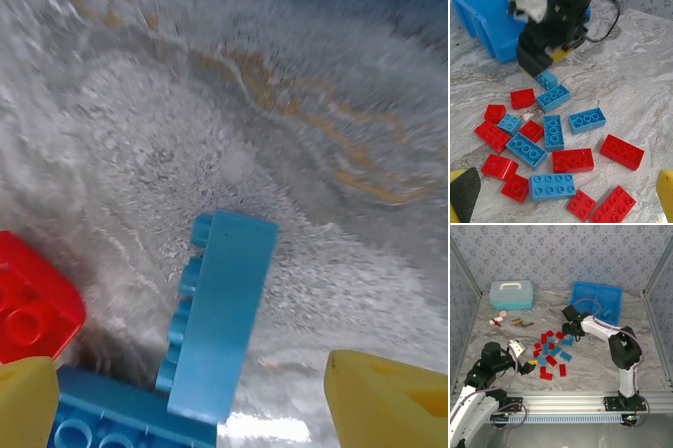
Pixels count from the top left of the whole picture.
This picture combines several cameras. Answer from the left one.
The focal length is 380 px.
Q1. How far in the gripper's pointing direction does the red brick located at (8, 297) lie beyond the fingertips in cm?
A1. About 3.7 centimetres along the axis.

Q2. Hey, is the flat blue brick located at (119, 426) within 10 centimetres of your fingertips right now? Answer yes or no.
A2. Yes

Q3. How far laterally do the gripper fingers have to travel to be aligned with the red brick located at (8, 297) in cm?
A3. It's 6.2 centimetres to the left.

